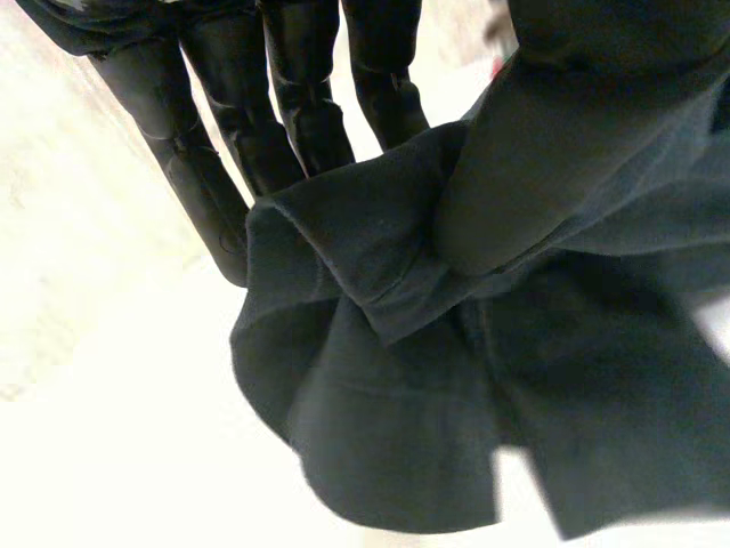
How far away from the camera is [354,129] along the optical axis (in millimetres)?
819

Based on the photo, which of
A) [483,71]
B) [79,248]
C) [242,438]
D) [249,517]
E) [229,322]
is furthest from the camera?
[483,71]

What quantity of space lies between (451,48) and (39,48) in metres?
0.716

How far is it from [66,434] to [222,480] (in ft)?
0.833

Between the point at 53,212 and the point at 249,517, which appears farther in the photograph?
the point at 53,212

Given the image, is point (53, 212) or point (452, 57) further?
point (452, 57)

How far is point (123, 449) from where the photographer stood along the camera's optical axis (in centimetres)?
39.2

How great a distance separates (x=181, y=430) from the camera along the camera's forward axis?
37.7 cm

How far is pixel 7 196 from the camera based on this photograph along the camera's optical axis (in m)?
0.541

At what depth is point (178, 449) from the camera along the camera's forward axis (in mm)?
360

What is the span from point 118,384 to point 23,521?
14.8cm

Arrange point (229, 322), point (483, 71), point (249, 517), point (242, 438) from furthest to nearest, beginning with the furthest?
point (483, 71) > point (229, 322) > point (242, 438) > point (249, 517)

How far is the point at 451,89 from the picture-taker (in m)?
0.890

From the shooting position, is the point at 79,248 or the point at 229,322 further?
the point at 79,248

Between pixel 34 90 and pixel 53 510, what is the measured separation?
474 millimetres

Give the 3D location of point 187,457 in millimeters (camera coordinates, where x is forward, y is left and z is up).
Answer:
(347, 139, -140)

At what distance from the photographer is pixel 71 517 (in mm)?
353

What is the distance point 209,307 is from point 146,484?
24.6 centimetres

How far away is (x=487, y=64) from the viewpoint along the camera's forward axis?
0.948 metres

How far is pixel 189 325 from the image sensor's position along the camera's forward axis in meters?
0.537

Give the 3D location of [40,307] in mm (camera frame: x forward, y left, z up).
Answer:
(582, 427, -39)

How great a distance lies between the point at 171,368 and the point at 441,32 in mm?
812

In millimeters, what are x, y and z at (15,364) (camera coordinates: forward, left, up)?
(578, 457, -113)
